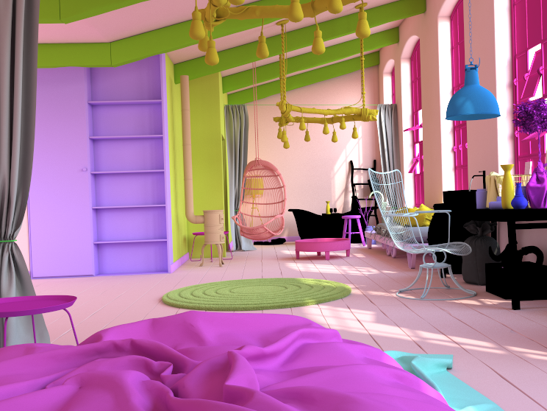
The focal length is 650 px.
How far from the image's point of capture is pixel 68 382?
2103 millimetres

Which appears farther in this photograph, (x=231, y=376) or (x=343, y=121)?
(x=343, y=121)

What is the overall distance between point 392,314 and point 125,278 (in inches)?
172

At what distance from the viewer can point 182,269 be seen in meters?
9.45

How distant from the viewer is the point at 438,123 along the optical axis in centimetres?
970

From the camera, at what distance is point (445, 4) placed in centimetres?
928

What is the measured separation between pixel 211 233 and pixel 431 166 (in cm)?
359

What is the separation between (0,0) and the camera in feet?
14.3

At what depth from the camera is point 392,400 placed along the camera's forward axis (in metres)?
1.95

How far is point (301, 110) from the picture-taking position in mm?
9509

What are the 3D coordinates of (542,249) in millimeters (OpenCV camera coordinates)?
(2607, 424, 6178)

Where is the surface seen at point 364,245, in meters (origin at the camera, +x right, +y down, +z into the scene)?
(1.74, 0.77, 12.39)

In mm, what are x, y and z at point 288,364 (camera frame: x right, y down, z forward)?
(55, 574, 2357)

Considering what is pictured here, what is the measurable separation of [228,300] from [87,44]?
3956 mm

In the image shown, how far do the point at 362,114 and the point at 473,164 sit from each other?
2174 millimetres

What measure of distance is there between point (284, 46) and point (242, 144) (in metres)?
2.74

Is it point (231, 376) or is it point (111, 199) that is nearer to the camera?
point (231, 376)

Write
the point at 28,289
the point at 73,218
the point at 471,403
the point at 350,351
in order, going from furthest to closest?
the point at 73,218, the point at 28,289, the point at 471,403, the point at 350,351

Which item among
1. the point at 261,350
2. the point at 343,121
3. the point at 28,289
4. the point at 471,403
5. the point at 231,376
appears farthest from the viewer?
the point at 343,121

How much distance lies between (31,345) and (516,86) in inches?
242

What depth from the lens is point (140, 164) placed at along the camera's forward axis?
30.0 feet

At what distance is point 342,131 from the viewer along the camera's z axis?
47.3 ft

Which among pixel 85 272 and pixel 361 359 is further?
pixel 85 272
